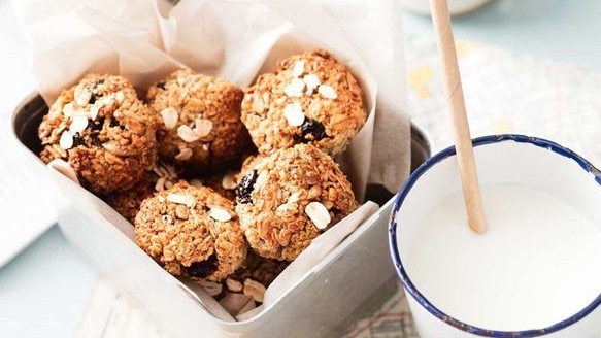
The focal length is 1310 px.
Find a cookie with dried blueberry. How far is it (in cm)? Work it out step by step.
Position in the image: (304, 104)
Edge pixels: (242, 113), (362, 96)
Size in pixels = √((362 − 242)² + (113 − 96)²) = 121 px
Real size ≈ 5.2 cm
Distance = focal length × real size ÷ size in pixels = 1310 × 5.2 ÷ 121 = 56.3 cm
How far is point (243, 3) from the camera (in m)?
0.609
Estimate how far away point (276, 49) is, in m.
0.610
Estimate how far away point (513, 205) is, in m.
0.546
